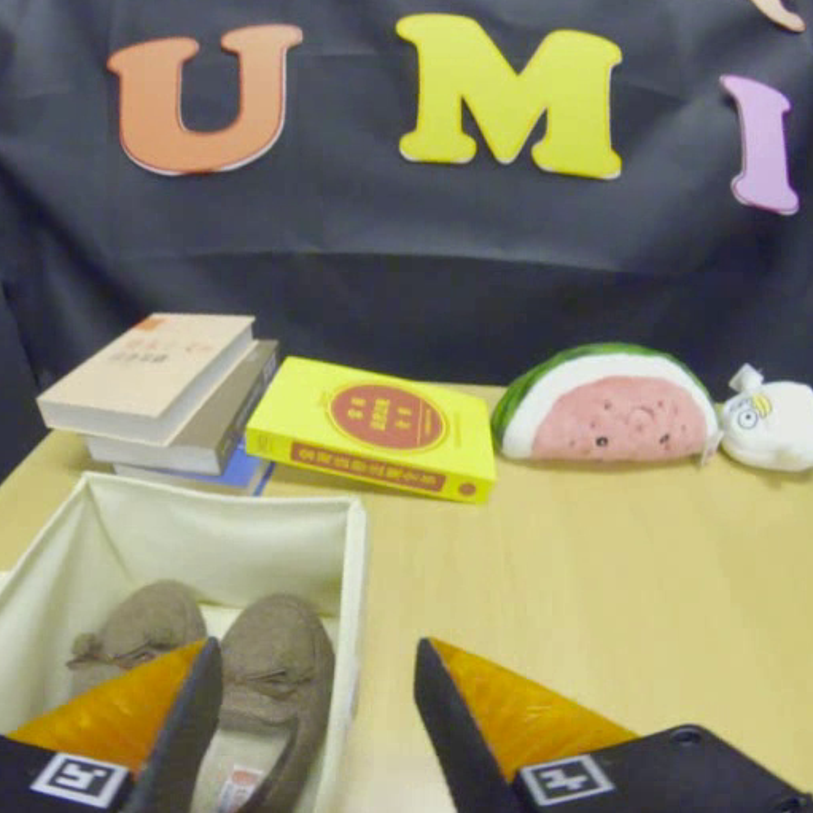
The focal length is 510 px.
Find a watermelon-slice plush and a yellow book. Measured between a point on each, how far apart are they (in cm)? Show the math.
Watermelon-slice plush: pixel (610, 406), depth ≈ 51.4 cm
Yellow book: pixel (382, 430), depth ≈ 53.7 cm
Difference in the image plane ≈ 25.7 cm
Depth difference = 53.7 - 51.4 = 2.3 cm
Total distance = sqrt(difference in the image plane^2 + depth difference^2) = sqrt(25.7^2 + 2.3^2) = 25.8 cm
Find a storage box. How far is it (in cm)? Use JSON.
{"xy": [136, 533], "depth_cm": 32.5}
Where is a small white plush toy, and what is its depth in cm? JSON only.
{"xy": [772, 433], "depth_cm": 47.1}
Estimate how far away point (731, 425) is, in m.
0.534
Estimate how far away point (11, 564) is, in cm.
41.2
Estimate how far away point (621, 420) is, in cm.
51.3
